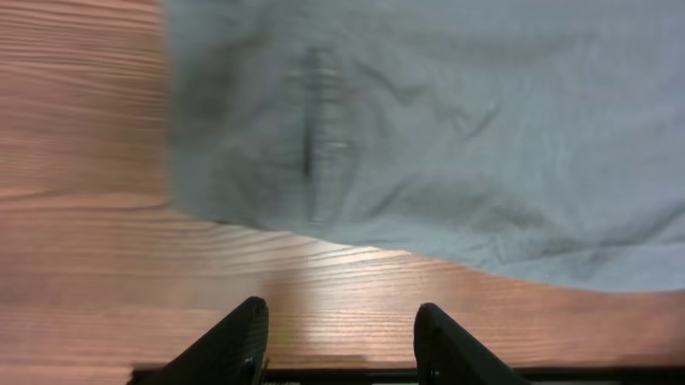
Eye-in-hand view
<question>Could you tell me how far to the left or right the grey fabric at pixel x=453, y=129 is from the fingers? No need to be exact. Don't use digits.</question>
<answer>Right eighty-nine millimetres.</answer>
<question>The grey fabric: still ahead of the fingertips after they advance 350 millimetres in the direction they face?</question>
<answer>No.</answer>
